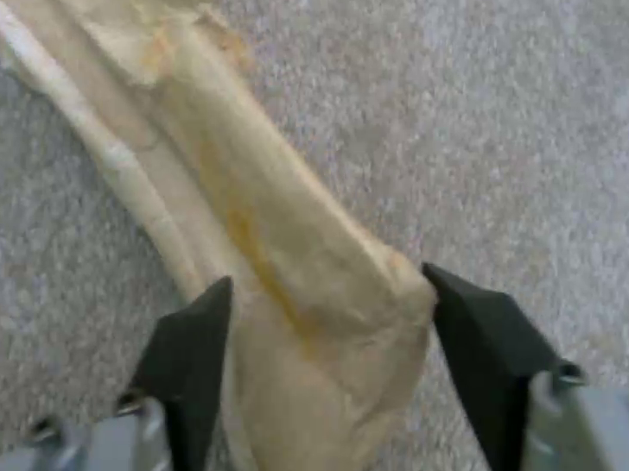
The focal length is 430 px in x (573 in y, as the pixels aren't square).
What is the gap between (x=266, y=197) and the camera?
142 mm

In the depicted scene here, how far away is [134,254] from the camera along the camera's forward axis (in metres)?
0.134

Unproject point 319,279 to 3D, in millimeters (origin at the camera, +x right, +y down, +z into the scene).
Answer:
(1, 11, 141)

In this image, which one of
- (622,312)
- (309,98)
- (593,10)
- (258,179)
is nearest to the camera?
(258,179)

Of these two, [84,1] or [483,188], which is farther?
[483,188]

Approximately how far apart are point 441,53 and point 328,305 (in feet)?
0.405

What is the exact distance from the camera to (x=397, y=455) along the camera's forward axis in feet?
0.496

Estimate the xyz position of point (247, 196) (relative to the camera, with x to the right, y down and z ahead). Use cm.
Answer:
(-2.3, -1.0, 14.5)

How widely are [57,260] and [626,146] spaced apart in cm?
28.9

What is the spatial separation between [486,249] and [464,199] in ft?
0.063

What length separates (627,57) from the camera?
0.274m

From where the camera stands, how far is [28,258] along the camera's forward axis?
122 mm

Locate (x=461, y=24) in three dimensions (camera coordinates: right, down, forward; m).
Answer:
(0.075, -0.081, 0.222)

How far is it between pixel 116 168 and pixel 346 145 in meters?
0.089

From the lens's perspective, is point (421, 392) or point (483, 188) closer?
point (421, 392)

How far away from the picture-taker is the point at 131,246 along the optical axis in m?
0.134

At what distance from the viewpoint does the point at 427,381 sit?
0.534 ft

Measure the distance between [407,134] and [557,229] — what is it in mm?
87

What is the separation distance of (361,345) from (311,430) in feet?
0.097

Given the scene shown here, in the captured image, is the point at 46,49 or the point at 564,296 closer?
the point at 46,49

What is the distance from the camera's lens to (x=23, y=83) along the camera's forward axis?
0.135 meters

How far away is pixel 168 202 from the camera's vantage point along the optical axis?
0.510ft

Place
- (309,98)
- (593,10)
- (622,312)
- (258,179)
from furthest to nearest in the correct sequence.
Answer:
(593,10) → (622,312) → (309,98) → (258,179)
